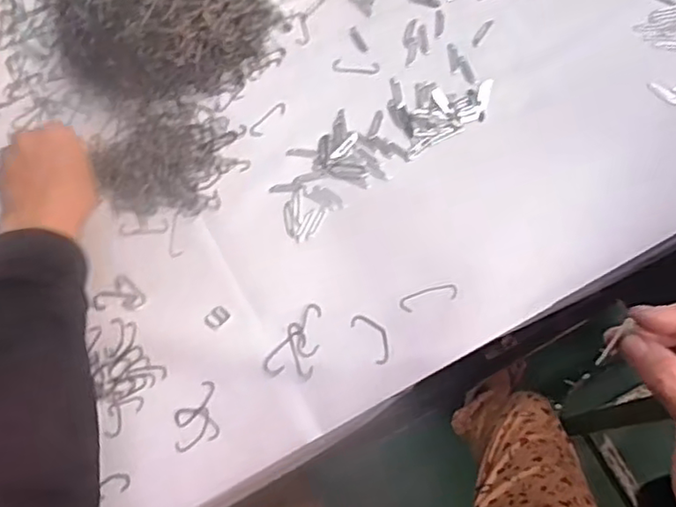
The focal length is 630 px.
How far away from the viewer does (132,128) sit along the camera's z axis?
601mm

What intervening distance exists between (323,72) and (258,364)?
0.951 ft

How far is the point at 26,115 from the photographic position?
0.620m

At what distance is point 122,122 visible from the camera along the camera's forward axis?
0.607m

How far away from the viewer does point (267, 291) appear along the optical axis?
540mm

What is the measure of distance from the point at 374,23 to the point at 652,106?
277mm

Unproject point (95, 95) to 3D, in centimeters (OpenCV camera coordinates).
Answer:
(-23.7, -15.5, 62.4)

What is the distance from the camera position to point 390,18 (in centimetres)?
63.8

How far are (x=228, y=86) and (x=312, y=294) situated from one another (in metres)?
0.227

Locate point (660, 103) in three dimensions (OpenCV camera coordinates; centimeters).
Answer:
(30.1, -14.0, 59.1)

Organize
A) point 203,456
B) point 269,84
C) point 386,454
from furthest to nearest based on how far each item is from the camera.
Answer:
1. point 386,454
2. point 269,84
3. point 203,456

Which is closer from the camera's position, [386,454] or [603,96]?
[603,96]

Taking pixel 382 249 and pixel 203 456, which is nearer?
pixel 203 456

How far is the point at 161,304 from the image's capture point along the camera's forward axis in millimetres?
539

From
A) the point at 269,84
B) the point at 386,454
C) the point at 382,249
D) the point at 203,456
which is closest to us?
the point at 203,456

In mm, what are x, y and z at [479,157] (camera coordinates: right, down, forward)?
(131, -88, 584)

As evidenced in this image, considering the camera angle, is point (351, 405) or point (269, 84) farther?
point (269, 84)

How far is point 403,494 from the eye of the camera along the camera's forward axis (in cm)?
114.3

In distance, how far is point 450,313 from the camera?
0.528m

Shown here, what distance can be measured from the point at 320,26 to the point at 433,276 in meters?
0.282

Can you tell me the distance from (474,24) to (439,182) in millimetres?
176

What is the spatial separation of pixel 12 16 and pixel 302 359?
1.561 feet

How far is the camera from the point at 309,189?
575mm
